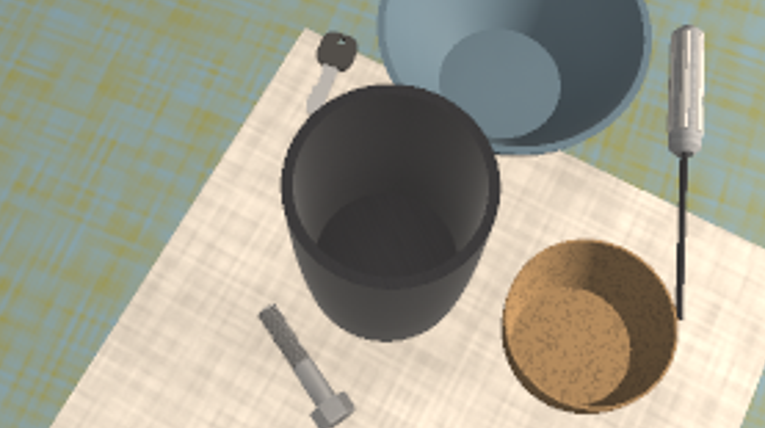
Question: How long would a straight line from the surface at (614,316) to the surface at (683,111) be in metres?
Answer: 0.10 m

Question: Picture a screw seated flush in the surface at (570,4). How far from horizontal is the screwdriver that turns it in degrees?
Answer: 29 deg

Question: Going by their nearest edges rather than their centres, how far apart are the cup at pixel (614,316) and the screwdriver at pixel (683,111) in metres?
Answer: 0.02 m

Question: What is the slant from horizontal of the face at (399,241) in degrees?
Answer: 0 deg

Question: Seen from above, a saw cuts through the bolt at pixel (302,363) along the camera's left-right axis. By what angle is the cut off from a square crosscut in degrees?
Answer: 37 deg

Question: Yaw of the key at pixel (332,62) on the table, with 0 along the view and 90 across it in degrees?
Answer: 18 deg

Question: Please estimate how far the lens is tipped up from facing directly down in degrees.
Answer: 19 deg

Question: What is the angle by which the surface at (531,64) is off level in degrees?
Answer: 0 deg

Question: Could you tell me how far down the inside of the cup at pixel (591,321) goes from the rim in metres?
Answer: 0.04 m

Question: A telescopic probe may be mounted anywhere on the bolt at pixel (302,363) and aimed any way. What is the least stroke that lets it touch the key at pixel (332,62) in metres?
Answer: 0.10 m

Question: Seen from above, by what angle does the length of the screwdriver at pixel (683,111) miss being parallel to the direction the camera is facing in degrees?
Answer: 5 deg

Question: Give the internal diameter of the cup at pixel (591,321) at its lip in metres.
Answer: 0.07 m

